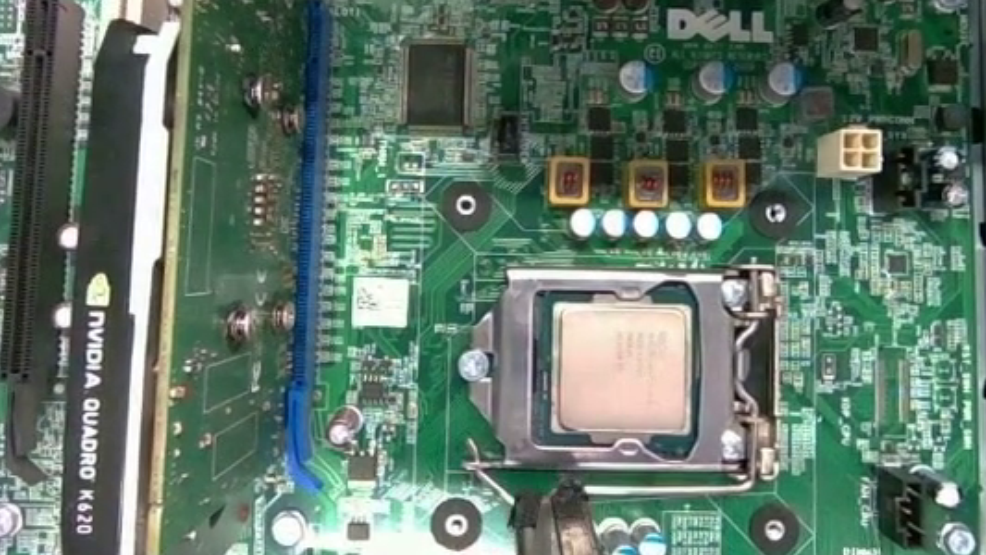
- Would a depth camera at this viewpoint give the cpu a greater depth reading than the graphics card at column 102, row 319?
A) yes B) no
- A
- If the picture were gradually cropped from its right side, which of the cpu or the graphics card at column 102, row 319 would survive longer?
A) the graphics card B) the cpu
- A
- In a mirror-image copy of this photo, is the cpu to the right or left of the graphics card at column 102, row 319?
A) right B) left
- B
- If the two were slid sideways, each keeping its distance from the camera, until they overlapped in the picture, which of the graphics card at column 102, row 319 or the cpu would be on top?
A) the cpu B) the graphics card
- B
